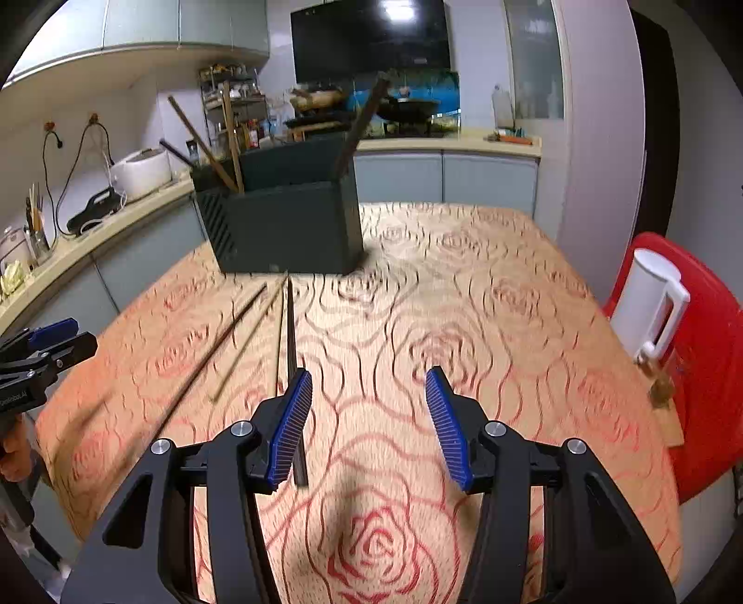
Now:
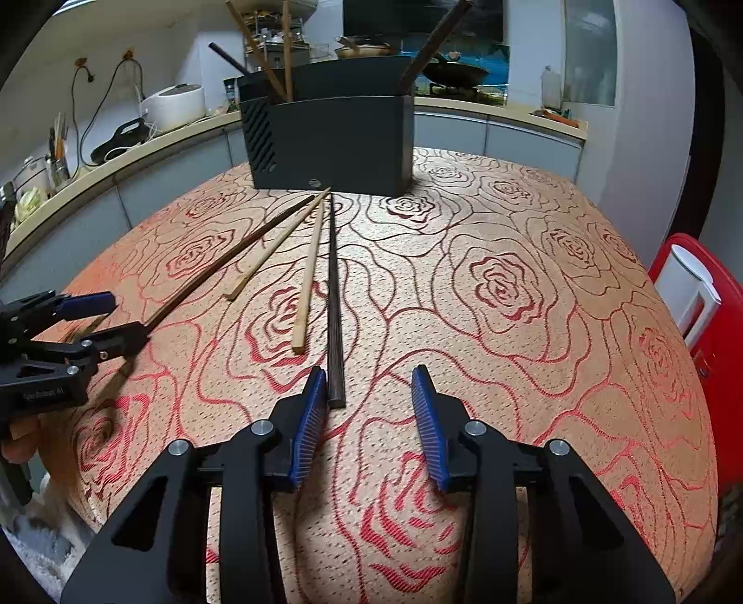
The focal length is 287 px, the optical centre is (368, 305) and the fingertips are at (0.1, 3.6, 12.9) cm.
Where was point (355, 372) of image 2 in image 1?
[314, 458]
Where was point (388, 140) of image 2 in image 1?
[331, 225]
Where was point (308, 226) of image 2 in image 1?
[270, 320]
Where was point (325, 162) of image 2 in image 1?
[279, 249]
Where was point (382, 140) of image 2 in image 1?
[325, 226]
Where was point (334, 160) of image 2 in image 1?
[287, 247]
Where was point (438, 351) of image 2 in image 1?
[377, 434]
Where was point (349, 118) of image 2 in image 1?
[294, 209]
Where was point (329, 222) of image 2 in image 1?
[287, 314]
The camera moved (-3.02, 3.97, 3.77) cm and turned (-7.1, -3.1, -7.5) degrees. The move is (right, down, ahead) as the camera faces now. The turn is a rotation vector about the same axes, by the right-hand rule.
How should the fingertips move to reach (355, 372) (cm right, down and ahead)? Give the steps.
Same point in image 1: (314, 458)
Lens distortion: too large to triangulate
Estimated depth ≈ 13.6 cm
Right of the camera = (x − centre x) × depth ÷ focal length = (355 − 368) × 13.6 ÷ 287 = -0.6 cm
Down from the camera = (y − centre y) × depth ÷ focal length = (372 − 305) × 13.6 ÷ 287 = 3.2 cm
From the fingertips = (right, down, depth) − fingertips = (-0.6, 3.2, 13.6) − (0.1, 3.6, 12.9) = (-0.7, -0.4, 0.7) cm
Between the fingers? maybe
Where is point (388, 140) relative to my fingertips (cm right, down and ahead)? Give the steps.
Same point in image 1: (331, 225)
Lens distortion: too large to triangulate
Estimated depth ≈ 25.7 cm
Right of the camera ≈ 2.0 cm
Down from the camera ≈ -16.8 cm
From the fingertips = (right, down, depth) − fingertips = (2.0, -16.8, 25.7) − (0.1, 3.6, 12.9) = (1.9, -20.4, 12.8) cm
Between the fingers? no
